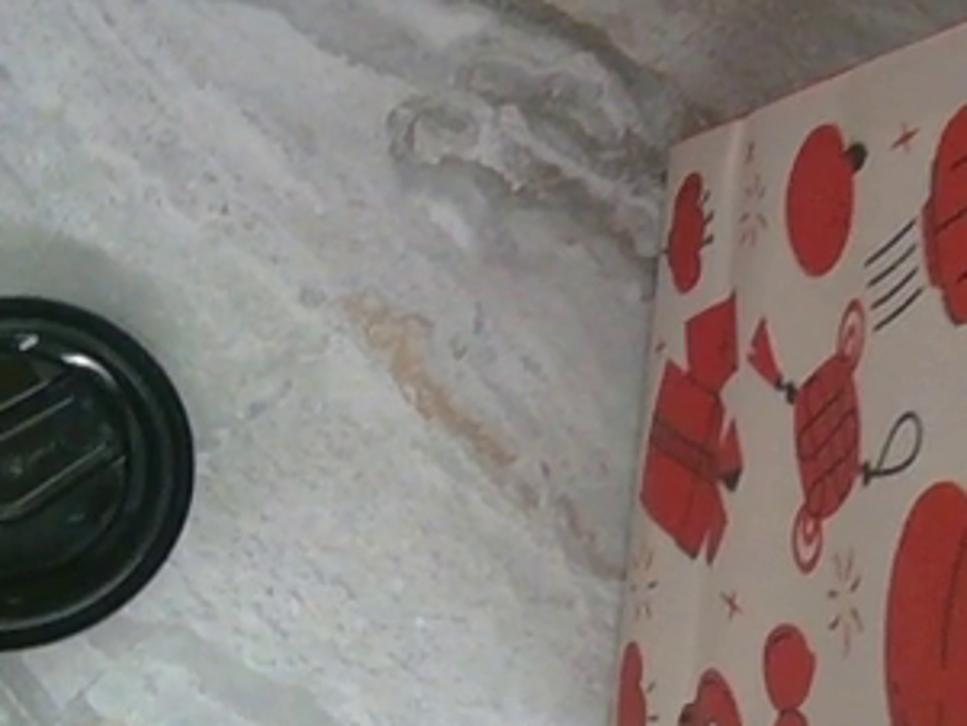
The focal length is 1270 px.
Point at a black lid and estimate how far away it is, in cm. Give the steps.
Location: (1, 457)
Opposite edges: (1, 300), (1, 647)
Size in the image = 647 - 300 = 347 px
Physical size ≈ 8.8 cm
Distance from the camera = focal length · physical size / size in the image = 1270 · 8.8 / 347 = 32.2 cm
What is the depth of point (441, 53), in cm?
39.2
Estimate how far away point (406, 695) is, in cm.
38.0
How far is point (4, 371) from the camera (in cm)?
33.1
